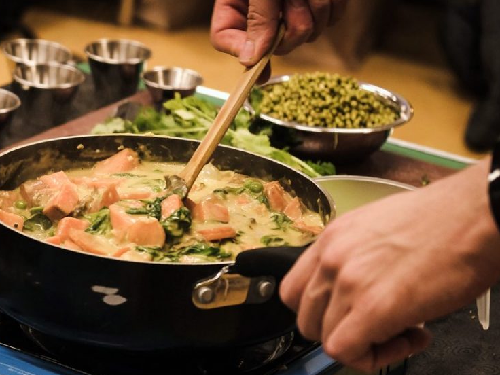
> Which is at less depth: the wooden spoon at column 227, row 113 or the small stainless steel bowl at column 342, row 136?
the wooden spoon
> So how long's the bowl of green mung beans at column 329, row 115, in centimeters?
16.2 cm
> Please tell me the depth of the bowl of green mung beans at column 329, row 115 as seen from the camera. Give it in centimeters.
179.2 cm
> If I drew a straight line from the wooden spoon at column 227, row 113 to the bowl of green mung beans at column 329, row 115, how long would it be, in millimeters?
504 mm
